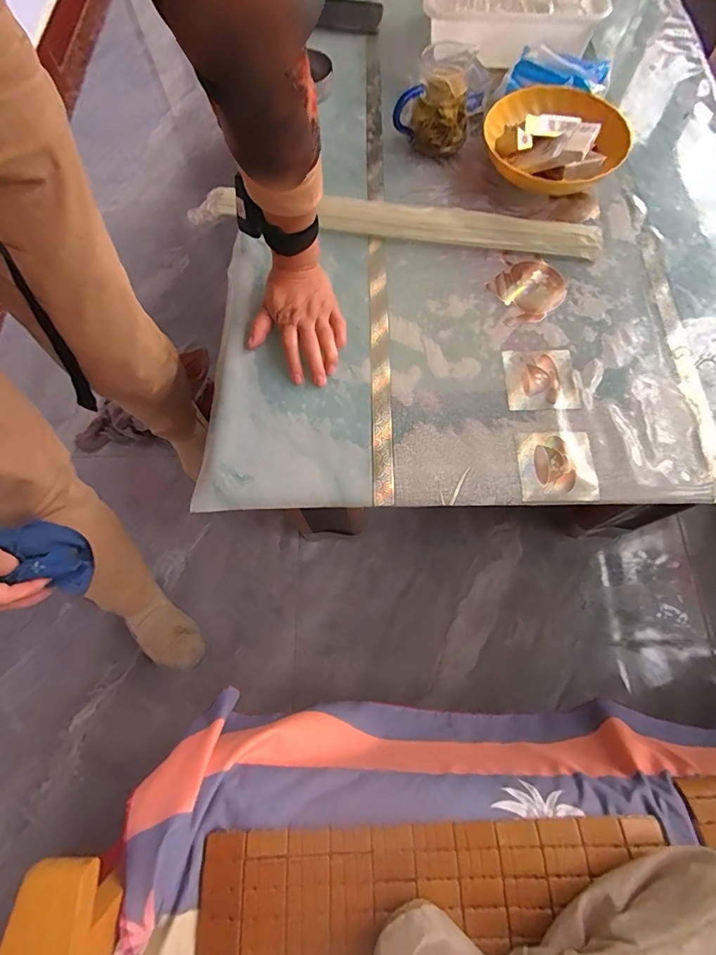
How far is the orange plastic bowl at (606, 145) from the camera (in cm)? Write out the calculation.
Opposite edges: (483, 140), (632, 140)
Actual size ≈ 21.0 cm
Size in pixels = 632 - 483 = 149 px
Focal length ≈ 440 px
Depth = focal length * actual size / size in pixels = 440 * 21.0 / 149 = 62.0 cm
